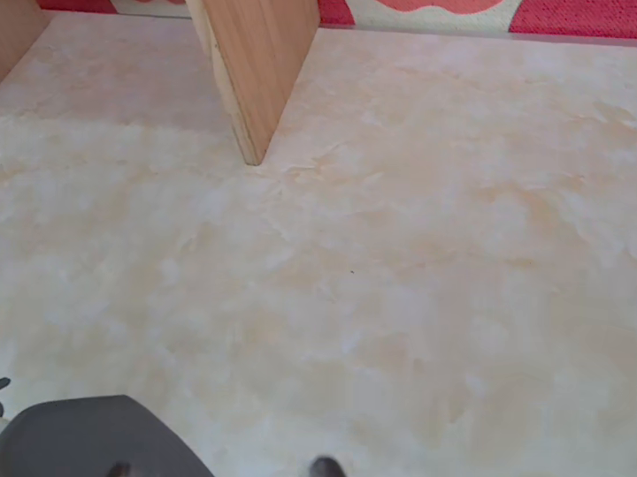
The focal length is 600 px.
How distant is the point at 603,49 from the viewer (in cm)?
52.1

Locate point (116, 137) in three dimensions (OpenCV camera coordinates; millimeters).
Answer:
(-205, -96, 568)

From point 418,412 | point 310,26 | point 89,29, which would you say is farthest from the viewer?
point 89,29

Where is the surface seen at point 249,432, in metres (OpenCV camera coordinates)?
(-0.046, 0.109, 0.383)

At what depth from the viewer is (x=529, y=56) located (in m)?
0.53

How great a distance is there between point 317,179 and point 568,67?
0.22 m

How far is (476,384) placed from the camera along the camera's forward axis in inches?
15.03

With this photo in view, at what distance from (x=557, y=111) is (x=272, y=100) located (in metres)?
0.23

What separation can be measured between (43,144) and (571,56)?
50.0 centimetres

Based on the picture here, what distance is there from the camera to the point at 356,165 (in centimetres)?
49.5

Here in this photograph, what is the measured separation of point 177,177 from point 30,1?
1.247 feet

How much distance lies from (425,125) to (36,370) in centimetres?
35.5

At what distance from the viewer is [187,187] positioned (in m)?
0.51

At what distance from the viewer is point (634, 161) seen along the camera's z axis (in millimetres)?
455

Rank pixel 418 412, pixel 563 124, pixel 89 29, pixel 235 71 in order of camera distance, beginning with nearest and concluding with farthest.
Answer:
pixel 418 412, pixel 235 71, pixel 563 124, pixel 89 29

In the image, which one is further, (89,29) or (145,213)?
(89,29)

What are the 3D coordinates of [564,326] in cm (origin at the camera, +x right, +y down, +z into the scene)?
(14.1, 4.5, 39.4)

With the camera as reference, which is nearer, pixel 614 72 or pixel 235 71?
pixel 235 71

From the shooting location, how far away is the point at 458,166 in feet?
1.56

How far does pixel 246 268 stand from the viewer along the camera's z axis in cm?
45.3

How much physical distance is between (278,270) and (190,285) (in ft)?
0.22

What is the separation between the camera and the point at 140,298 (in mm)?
453

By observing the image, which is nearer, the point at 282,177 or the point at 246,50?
the point at 246,50
